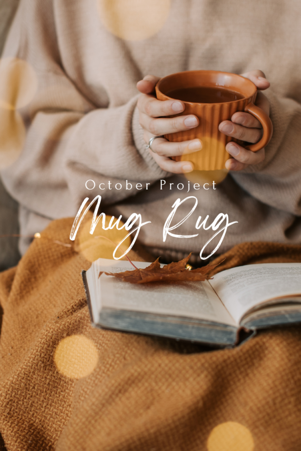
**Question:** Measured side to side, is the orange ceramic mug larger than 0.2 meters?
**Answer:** No.

